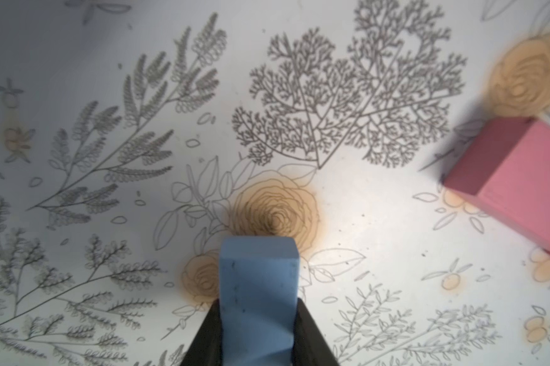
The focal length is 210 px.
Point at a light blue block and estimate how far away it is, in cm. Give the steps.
Position in the image: (258, 260)
Edges: (220, 307), (296, 307)
Span in pixels = 296 - 220 = 76 px
Physical span ≈ 2.7 cm
Depth = focal length * physical span / span in pixels = 210 * 2.7 / 76 = 7.5 cm
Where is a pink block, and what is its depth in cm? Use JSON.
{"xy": [502, 175], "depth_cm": 7.2}
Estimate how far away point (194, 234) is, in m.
0.096
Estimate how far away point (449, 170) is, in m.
0.086
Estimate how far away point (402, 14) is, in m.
0.073
